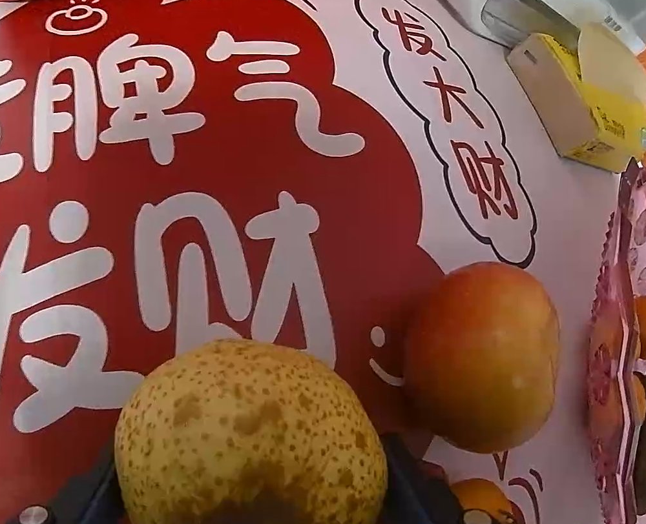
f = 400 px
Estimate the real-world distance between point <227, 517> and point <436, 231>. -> Roughly 6.1 inches
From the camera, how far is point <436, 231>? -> Roughly 7.2 inches
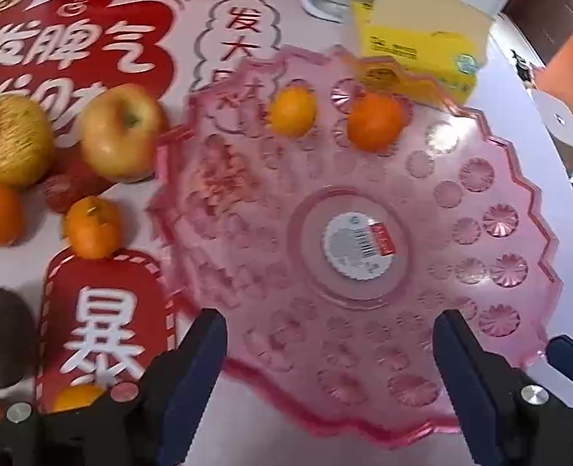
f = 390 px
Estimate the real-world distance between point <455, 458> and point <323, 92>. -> Roughly 11.6 inches
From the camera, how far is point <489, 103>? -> Roughly 16.4 inches
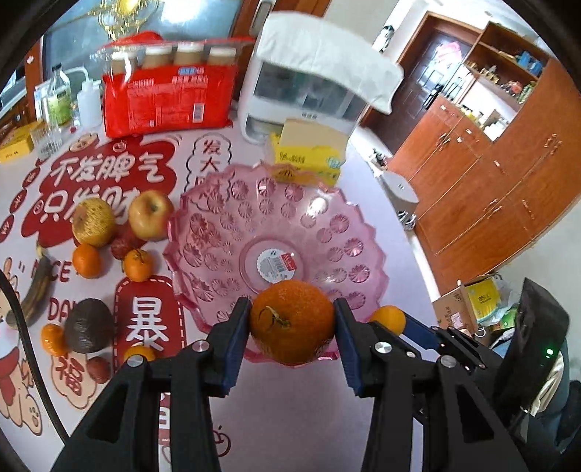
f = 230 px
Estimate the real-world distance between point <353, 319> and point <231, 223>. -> Roughly 9.6 inches
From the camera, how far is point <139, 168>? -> Roughly 13.1 inches
